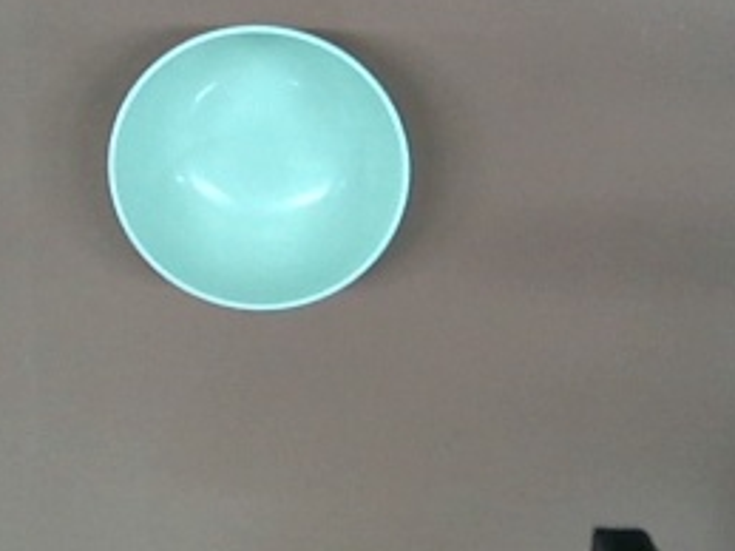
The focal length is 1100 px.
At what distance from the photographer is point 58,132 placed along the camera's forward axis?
0.54 m

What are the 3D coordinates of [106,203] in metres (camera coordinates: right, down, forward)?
(-0.132, -0.037, 0.554)

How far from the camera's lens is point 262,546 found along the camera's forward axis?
64.3 centimetres

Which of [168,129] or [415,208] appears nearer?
[168,129]

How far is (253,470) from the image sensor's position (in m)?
0.62

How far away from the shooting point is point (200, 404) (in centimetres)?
60.4

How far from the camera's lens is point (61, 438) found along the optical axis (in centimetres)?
61.0

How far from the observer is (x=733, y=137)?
1.795ft

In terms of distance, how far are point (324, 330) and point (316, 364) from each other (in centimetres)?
2.1

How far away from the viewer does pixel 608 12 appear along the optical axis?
519 millimetres

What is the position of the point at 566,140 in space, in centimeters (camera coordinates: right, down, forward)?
(9.9, -6.8, 54.6)

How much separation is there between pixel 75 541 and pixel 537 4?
1.286 ft

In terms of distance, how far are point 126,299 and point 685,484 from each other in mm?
326

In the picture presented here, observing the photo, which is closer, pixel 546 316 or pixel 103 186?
pixel 103 186

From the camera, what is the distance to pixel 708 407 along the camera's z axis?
0.61 m

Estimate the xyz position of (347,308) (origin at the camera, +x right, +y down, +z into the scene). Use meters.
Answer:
(-0.011, 0.016, 0.583)

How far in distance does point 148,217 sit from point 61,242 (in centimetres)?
7.1

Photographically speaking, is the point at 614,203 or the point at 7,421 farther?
the point at 7,421

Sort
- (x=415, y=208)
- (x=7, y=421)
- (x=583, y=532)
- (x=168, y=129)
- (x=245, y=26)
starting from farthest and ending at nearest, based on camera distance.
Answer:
(x=583, y=532) → (x=7, y=421) → (x=415, y=208) → (x=168, y=129) → (x=245, y=26)

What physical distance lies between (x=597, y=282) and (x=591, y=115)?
9.2 cm

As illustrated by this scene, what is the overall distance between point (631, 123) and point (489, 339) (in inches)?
5.37

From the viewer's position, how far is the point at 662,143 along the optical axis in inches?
21.57

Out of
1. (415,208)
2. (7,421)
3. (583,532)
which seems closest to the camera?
(415,208)
